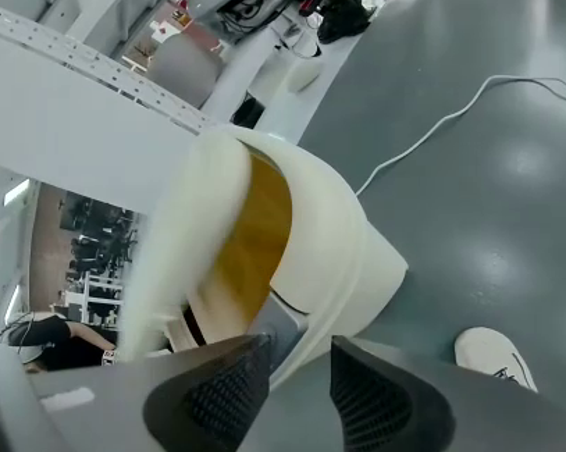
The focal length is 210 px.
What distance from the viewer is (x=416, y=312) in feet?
1.110

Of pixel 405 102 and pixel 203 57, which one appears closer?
pixel 405 102

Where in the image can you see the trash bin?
[323,235]

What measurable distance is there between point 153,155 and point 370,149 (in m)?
0.510

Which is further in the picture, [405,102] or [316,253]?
[405,102]

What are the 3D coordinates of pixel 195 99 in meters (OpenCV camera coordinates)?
(-0.286, -0.407, 0.608)

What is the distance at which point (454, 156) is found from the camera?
0.353 meters

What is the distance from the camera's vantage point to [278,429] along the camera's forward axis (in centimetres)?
43.5

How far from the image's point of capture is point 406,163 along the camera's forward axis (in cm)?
42.5

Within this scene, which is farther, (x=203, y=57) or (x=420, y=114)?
(x=203, y=57)

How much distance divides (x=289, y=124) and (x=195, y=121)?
57.0 cm

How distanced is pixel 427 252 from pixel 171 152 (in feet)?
1.886

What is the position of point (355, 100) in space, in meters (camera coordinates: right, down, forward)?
(0.215, -0.391, 0.576)

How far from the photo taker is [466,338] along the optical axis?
256 millimetres

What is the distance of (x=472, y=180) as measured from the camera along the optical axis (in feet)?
1.049

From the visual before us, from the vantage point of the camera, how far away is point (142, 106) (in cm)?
35.8

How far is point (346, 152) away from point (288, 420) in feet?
2.455

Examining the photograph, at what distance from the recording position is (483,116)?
31.8cm
